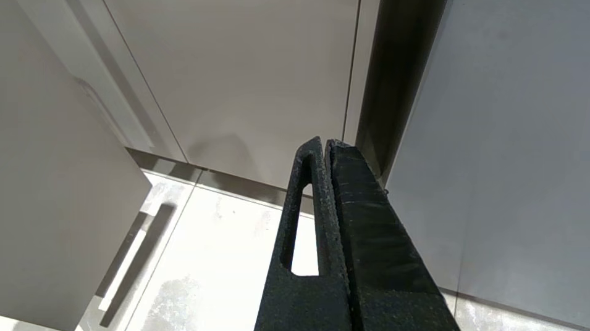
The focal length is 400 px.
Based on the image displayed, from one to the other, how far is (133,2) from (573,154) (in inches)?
19.21

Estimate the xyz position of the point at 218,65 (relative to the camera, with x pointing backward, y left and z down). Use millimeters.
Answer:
(-524, 100, -131)

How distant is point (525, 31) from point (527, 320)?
0.73 metres

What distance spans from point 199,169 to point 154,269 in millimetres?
246

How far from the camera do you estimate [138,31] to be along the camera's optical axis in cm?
51.7

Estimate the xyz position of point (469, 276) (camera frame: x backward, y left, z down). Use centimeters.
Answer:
(-68.3, -30.3, 19.3)

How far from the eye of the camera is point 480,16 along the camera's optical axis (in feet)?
0.84

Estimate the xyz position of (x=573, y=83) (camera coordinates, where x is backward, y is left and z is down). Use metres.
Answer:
(-0.275, -0.195, -0.057)

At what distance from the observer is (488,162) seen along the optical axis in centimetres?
38.2

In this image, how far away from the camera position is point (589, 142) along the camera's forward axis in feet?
1.04

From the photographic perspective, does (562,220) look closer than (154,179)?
Yes

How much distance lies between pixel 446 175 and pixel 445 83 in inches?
5.70

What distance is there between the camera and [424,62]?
306 mm

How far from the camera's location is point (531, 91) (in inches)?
11.54

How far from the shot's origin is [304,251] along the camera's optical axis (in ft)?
2.87

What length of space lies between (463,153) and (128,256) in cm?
73.3

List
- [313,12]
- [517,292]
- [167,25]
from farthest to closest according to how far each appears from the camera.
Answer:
[517,292]
[167,25]
[313,12]

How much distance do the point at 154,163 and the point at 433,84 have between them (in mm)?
791

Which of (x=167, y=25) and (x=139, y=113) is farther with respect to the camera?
(x=139, y=113)

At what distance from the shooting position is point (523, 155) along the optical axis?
356 mm

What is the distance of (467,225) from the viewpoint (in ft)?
1.69

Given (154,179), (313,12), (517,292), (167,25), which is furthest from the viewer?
(154,179)

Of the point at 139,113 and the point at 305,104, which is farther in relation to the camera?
the point at 139,113
